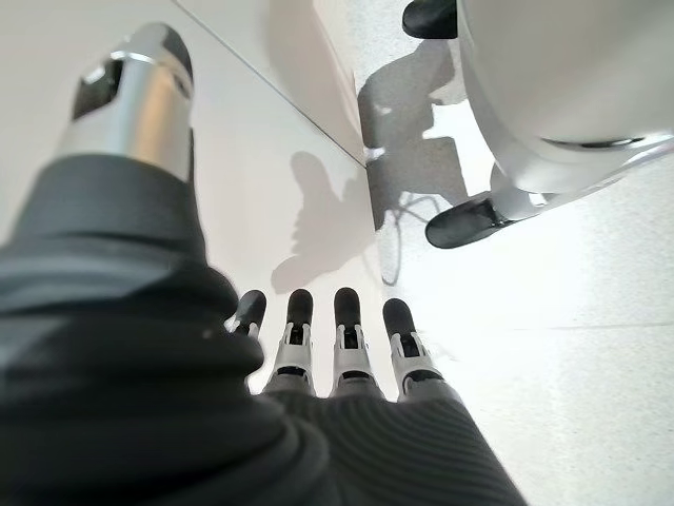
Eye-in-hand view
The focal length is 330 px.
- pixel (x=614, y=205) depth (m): 0.493
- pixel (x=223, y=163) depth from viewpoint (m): 0.179
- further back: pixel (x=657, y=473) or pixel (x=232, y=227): pixel (x=657, y=473)
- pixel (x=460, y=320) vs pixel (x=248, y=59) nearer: pixel (x=248, y=59)
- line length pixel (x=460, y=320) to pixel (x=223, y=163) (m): 0.491
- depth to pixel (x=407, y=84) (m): 0.582
